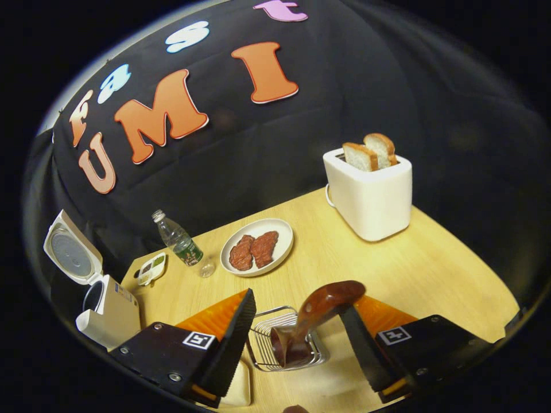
range to the spot at pixel (147, 149): 53.9cm
farther from camera (the spot at pixel (354, 270) vs the spot at pixel (251, 80)): the spot at pixel (251, 80)
spatial distance the spot at pixel (354, 270) to the spot at pixel (293, 81): 63.7cm
deeper of the spot at pixel (293, 81) and the spot at pixel (213, 219): the spot at pixel (213, 219)
depth to the spot at pixel (175, 269): 51.8cm
